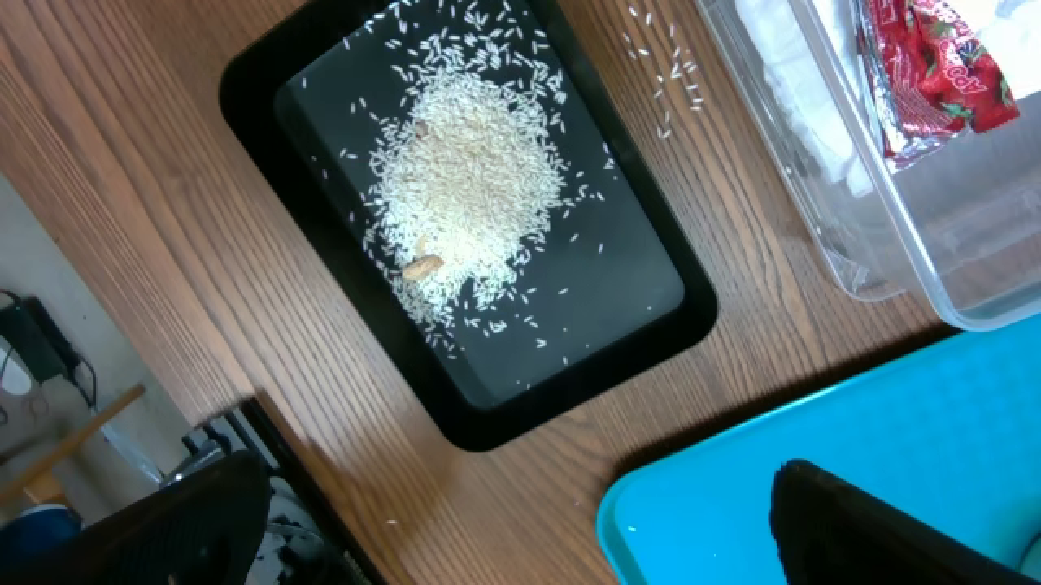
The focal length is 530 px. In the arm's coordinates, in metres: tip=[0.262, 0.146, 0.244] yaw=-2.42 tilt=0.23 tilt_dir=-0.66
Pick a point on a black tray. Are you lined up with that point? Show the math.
Black tray: at (641, 278)
Spot straight below the gripper: (539, 257)
Offset right in the picture ≈ 0.066 m
Offset up in the picture ≈ -0.013 m
Picture right, in the arm's axes = (cos(yaw), sin(yaw)) = (cos(-2.42), sin(-2.42)) = (-0.751, -0.661)
Picture up, in the arm's axes = (-sin(yaw), cos(yaw)) = (0.661, -0.751)
Move = offset right · picture right + offset up · picture up = 0.066 · (-0.751, -0.661) + (-0.013) · (0.661, -0.751) = (-0.058, -0.034) m
Target = tip + move = (0.262, 0.146) + (-0.058, -0.034) = (0.204, 0.112) m
Distance to move = √((-0.058)² + (-0.034)²) = 0.067 m
Lined up (within 0.02 m)? 0.067 ≥ 0.02, so no
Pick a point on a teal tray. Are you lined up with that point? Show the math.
Teal tray: at (923, 429)
Spot straight below the gripper: (539, 257)
Offset right in the picture ≈ 0.261 m
Offset up in the picture ≈ -0.112 m
Picture right, in the arm's axes = (cos(yaw), sin(yaw)) = (cos(-2.42), sin(-2.42)) = (-0.751, -0.661)
Picture up, in the arm's axes = (-sin(yaw), cos(yaw)) = (0.661, -0.751)
Move = offset right · picture right + offset up · picture up = 0.261 · (-0.751, -0.661) + (-0.112) · (0.661, -0.751) = (-0.270, -0.088) m
Target = tip + move = (0.262, 0.146) + (-0.270, -0.088) = (-0.008, 0.058) m
Distance to move = √((-0.270)² + (-0.088)²) = 0.284 m
Lined up (within 0.02 m)? 0.284 ≥ 0.02, so no
